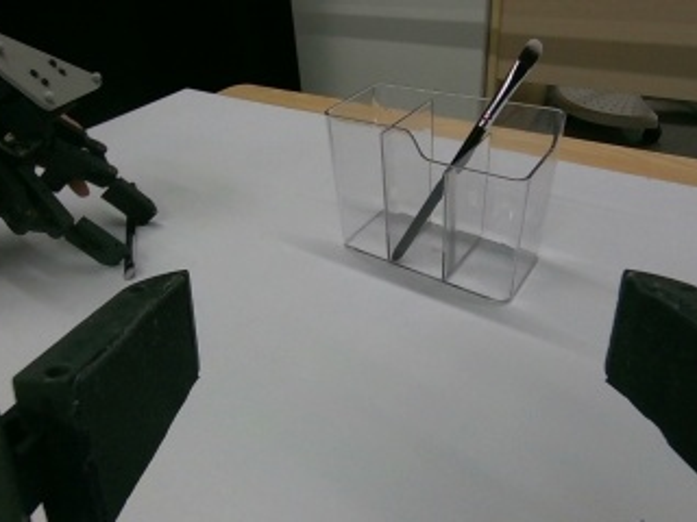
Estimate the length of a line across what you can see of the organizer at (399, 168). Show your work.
Physical span ≈ 11.4 cm
Opposite edges: (414, 270), (449, 93)
Apparent span = √((449 - 414)² + (270 - 93)²) = 180 px
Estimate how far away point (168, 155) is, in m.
0.508
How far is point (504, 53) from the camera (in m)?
1.430
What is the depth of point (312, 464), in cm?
21.6
